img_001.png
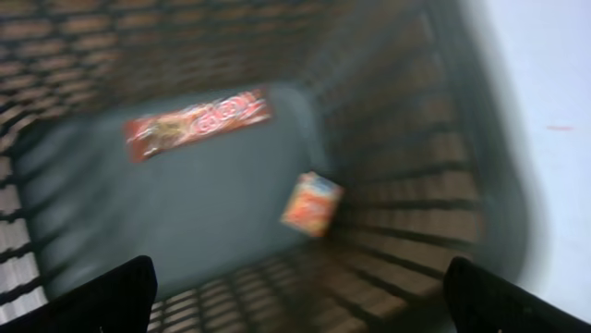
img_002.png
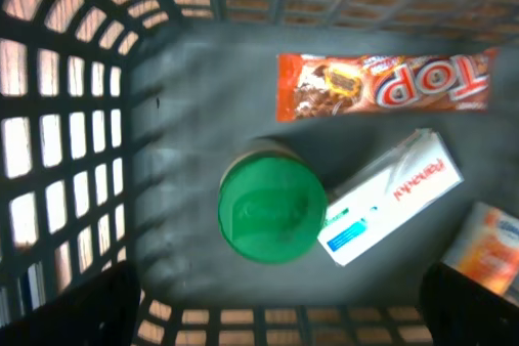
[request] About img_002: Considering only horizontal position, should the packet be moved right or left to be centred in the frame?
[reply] left
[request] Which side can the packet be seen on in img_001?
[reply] left
